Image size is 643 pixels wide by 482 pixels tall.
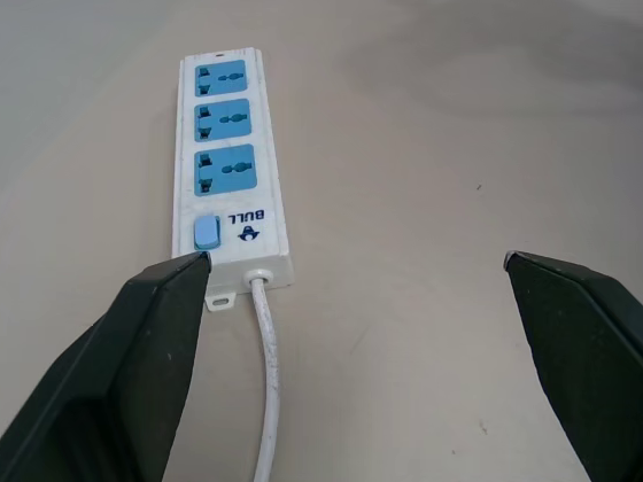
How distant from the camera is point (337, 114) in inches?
12.72

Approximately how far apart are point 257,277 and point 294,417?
70mm

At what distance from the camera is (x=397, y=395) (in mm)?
218

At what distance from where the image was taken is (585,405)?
0.075 metres

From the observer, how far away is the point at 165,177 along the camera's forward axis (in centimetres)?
29.9

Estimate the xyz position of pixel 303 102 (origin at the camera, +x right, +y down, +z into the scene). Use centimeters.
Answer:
(-1.3, -10.2, 33.1)

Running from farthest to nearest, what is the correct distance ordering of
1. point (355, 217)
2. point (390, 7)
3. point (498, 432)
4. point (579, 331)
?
point (390, 7) > point (355, 217) > point (498, 432) > point (579, 331)

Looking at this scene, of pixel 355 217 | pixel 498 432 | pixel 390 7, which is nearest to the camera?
pixel 498 432

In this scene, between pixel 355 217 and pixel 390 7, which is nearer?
pixel 355 217

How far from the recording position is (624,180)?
28.2cm

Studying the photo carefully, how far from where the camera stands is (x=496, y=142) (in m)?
0.301

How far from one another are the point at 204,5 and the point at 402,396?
37.5cm

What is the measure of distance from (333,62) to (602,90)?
0.197 metres

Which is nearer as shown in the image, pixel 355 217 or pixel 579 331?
pixel 579 331

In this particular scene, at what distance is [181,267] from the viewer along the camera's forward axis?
0.283 ft

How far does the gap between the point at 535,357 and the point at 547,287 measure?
17mm

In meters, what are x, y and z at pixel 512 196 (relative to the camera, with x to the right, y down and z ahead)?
(0.117, -0.027, 0.278)

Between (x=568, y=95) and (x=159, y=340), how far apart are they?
1.128 ft

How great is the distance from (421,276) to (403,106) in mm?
136

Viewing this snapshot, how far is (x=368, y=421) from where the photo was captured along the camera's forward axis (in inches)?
8.37

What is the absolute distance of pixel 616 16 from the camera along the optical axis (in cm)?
36.4

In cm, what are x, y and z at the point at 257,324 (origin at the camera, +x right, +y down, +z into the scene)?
(-3.4, 4.4, 23.9)

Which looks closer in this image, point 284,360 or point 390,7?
point 284,360
